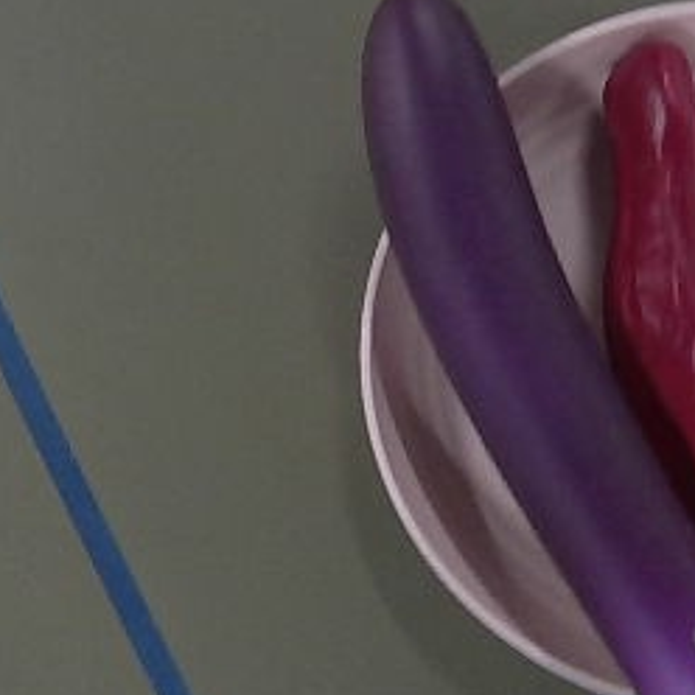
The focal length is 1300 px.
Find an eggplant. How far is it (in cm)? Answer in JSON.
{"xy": [525, 362], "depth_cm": 35.5}
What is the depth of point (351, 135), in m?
0.399
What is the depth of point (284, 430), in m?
0.399
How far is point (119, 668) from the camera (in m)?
0.405
